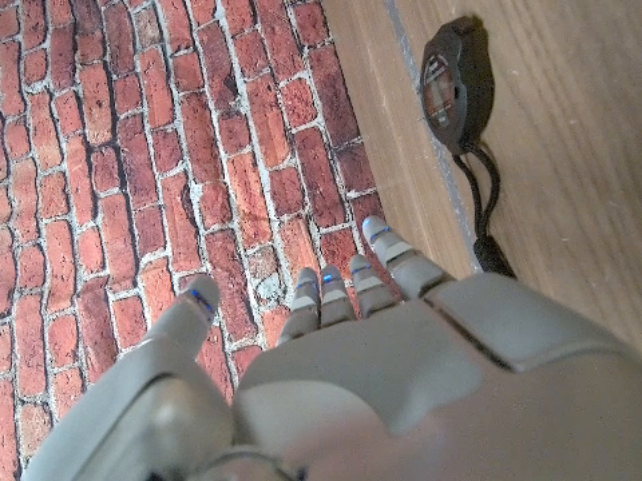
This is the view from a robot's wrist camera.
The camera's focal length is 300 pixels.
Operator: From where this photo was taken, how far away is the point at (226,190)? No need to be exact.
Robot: Its depth is about 558 mm.
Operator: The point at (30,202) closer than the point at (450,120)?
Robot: no
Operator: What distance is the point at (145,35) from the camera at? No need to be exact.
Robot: Somewhere near 632 mm.
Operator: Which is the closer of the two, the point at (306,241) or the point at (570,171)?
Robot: The point at (570,171) is the nearer one.
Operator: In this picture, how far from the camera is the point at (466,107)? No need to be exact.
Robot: It's about 183 mm away.
